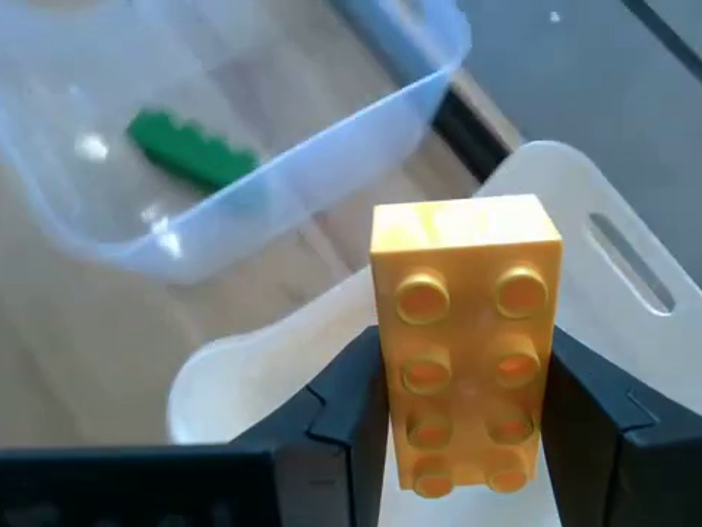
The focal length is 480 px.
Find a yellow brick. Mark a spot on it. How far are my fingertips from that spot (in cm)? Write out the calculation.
Where the fingertips would meet: pixel (457, 345), depth ≈ 10.9 cm
Yellow brick: pixel (471, 340), depth ≈ 8.3 cm
Ahead = object depth - fingertip depth = 8.3 - 10.9 = -2.6 cm
Right of the fingertips ≈ 0.0 cm
Down from the fingertips ≈ -0.5 cm
Total distance = √(ahead² + right² + down²) = √((-2.6)² + 0.0² + (-0.5)²) = 2.6 cm
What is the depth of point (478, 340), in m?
0.083
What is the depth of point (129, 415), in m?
0.229
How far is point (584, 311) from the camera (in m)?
0.263
